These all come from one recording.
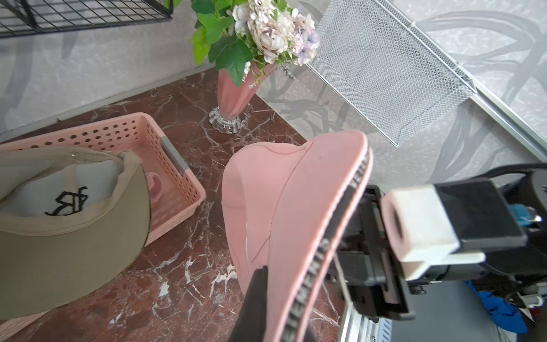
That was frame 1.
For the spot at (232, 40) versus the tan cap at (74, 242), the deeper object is the spot at (232, 40).
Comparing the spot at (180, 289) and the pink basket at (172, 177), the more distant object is the pink basket at (172, 177).
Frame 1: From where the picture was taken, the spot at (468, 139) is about 52 centimeters away.
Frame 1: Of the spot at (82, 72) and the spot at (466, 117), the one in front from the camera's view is the spot at (82, 72).
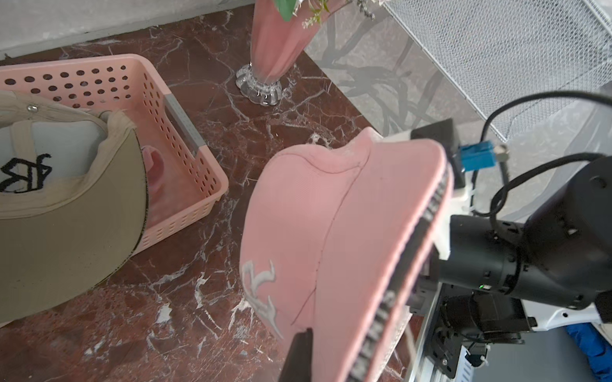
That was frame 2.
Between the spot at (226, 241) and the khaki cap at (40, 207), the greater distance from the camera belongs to the spot at (226, 241).
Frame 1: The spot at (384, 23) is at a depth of 47 centimeters.
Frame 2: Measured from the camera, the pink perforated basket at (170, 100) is 35 centimeters away.
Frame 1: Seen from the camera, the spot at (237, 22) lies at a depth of 31 centimeters.
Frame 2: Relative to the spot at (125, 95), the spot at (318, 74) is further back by 26 centimeters.
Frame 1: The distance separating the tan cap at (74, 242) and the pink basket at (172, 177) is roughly 19 centimeters.
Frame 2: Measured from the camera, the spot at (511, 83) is 50 centimeters away.
